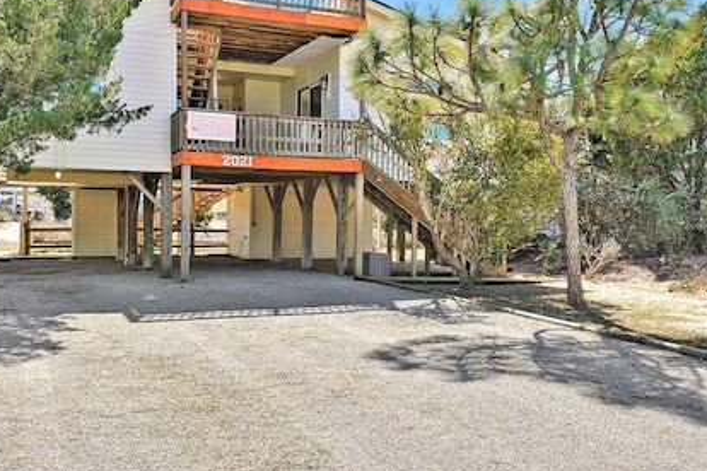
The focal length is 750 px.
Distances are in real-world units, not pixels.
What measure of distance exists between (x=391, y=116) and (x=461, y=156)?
1.42m

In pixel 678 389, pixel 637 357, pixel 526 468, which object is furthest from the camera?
pixel 637 357

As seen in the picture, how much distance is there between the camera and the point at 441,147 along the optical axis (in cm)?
1347

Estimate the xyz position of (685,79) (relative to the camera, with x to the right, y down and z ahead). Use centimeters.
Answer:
(750, -353, 1690)

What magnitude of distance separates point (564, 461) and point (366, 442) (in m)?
1.19

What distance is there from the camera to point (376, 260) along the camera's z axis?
16220 millimetres

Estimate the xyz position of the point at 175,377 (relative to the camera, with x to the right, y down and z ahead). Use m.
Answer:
(-1.53, 1.22, 6.47)

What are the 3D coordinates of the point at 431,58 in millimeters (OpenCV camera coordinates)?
(1107, -2516, 10676)

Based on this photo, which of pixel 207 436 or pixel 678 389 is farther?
pixel 678 389

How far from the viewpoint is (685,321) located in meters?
9.95

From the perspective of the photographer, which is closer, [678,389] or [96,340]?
[678,389]

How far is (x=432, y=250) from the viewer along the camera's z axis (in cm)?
1699

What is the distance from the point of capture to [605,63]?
1040cm

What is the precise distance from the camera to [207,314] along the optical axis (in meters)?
10.3

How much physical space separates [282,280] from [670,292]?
7334 millimetres

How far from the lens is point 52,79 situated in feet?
33.6

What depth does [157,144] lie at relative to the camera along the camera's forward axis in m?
15.5

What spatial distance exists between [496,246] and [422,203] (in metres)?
1.51

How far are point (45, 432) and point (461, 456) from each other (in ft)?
8.68

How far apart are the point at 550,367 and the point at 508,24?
512cm

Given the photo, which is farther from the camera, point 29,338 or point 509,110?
point 509,110

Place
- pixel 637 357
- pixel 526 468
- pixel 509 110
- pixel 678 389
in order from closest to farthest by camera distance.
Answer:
1. pixel 526 468
2. pixel 678 389
3. pixel 637 357
4. pixel 509 110

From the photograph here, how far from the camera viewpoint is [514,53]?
965cm
